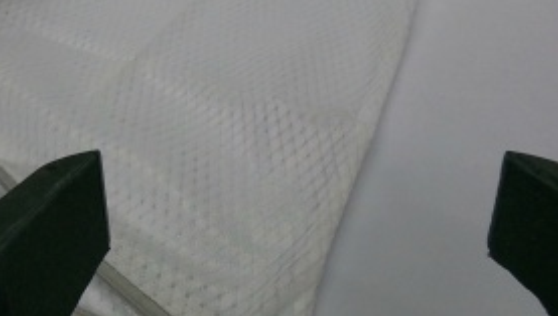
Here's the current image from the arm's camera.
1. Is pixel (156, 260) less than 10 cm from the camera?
Nope
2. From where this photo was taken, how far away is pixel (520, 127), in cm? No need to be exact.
It's about 23 cm away.
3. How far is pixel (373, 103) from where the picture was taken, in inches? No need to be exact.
Somewhere near 9 in.
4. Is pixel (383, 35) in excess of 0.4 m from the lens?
Nope
